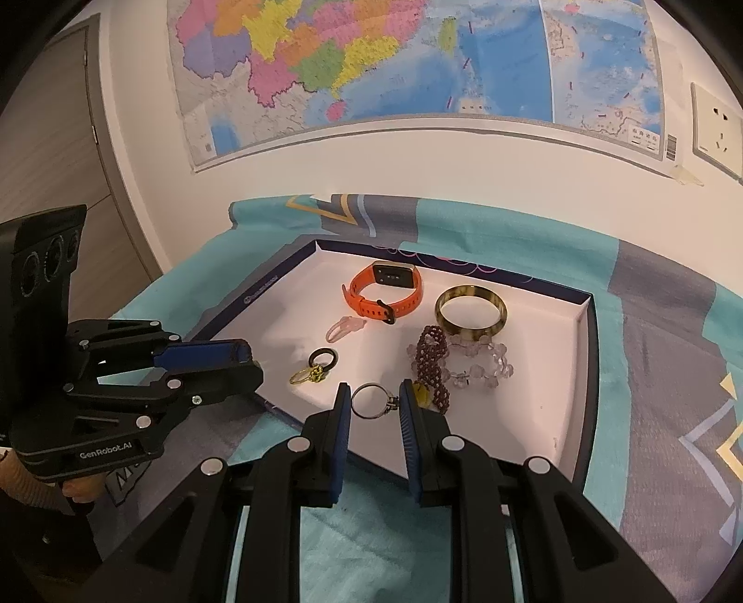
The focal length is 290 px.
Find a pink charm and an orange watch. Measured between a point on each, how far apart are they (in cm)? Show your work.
Pink charm: pixel (347, 325), depth ≈ 23.8 cm
Orange watch: pixel (383, 273), depth ≈ 27.1 cm
Difference in the image plane ≈ 5.9 cm
Depth difference = 27.1 - 23.8 = 3.3 cm
Straight-line distance = √(difference in the image plane² + depth difference²) = √(5.9² + 3.3²) = 6.8 cm
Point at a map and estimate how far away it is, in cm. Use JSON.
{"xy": [329, 84], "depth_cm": 28.8}
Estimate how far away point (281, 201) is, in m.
0.455
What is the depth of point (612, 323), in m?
0.191
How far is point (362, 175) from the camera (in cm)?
36.9
